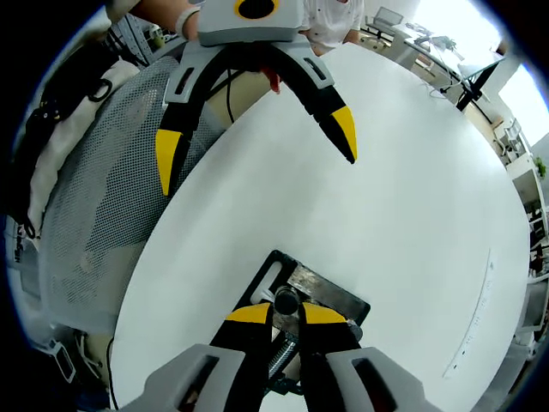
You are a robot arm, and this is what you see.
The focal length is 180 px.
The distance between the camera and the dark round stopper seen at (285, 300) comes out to 11.9 centimetres.
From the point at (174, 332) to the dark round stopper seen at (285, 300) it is 18.5 centimetres.
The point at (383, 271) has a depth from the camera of 19.6 centimetres.
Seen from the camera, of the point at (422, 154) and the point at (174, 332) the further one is the point at (422, 154).
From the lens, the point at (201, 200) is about 22.1 centimetres away.
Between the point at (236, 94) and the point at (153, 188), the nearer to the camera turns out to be the point at (153, 188).
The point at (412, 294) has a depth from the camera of 18.6 centimetres.
